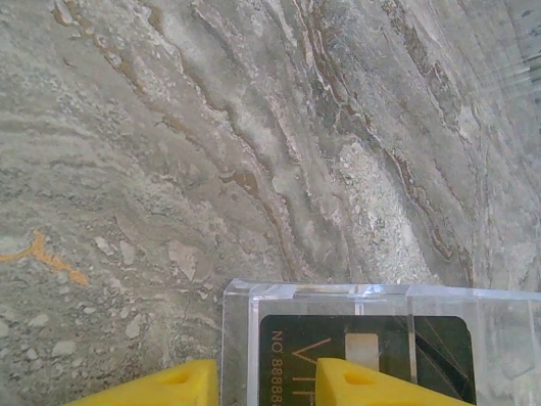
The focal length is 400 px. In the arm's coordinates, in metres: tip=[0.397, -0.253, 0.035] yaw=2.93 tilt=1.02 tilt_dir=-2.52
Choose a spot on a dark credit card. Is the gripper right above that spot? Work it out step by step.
Dark credit card: pixel (374, 342)
Going straight down, the gripper lands at: (211, 373)
Gap right in the image ≈ 0.026 m
Gap up in the image ≈ 0.008 m
Image right, in the arm's axes = (cos(yaw), sin(yaw)) = (cos(2.93), sin(2.93)) = (-0.978, 0.210)
Image up, in the arm's axes = (-sin(yaw), cos(yaw)) = (-0.210, -0.978)
Move = gap right · image right + gap up · image up = 0.026 · (-0.978, 0.210) + 0.008 · (-0.210, -0.978) = (-0.027, -0.002) m
New position = tip + move = (0.397, -0.253) + (-0.027, -0.002) = (0.370, -0.255) m
Distance to move = √((-0.027)² + (-0.002)²) = 0.027 m
Lined up (within 0.02 m)? 0.027 ≥ 0.02, so no
